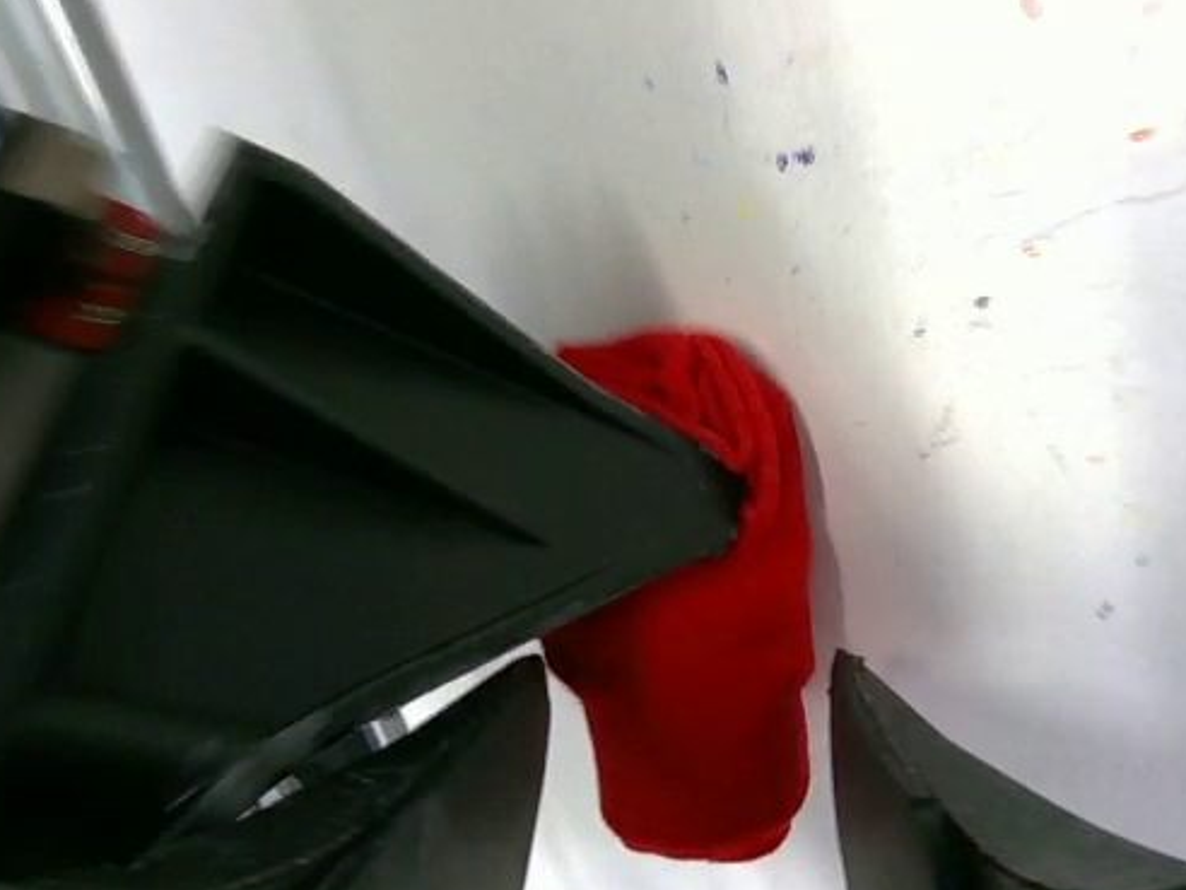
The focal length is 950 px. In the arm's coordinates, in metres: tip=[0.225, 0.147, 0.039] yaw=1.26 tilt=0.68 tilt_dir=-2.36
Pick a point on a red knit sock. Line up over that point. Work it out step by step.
Red knit sock: pixel (690, 669)
Where the gripper would land: (684, 679)
Gap right in the image ≈ 0.003 m
Gap up in the image ≈ 0.005 m
Image right, in the arm's axes = (cos(yaw), sin(yaw)) = (cos(1.26), sin(1.26)) = (0.306, 0.952)
Image up, in the arm's axes = (-sin(yaw), cos(yaw)) = (-0.952, 0.306)
Move = gap right * image right + gap up * image up = 0.003 * (0.306, 0.952) + 0.005 * (-0.952, 0.306) = (-0.004, 0.004) m
New position = tip + move = (0.225, 0.147) + (-0.004, 0.004) = (0.221, 0.151) m
Distance to move = sqrt((-0.004)^2 + 0.004^2) = 0.006 m
Lined up before the move (within 0.02 m)? 0.006 < 0.02, so yes
